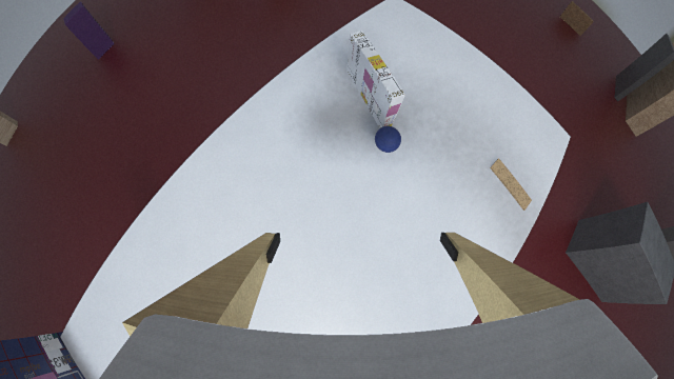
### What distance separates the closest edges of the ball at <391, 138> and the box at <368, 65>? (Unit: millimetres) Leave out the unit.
5

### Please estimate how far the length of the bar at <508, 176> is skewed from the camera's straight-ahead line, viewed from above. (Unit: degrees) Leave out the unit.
44

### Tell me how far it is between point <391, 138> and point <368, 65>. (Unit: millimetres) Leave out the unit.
108

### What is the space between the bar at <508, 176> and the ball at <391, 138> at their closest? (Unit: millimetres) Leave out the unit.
165

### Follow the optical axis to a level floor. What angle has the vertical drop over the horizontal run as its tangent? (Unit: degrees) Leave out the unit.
76

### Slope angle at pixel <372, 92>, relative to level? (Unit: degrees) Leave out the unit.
90

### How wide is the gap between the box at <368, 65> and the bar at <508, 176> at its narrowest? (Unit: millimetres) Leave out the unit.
181

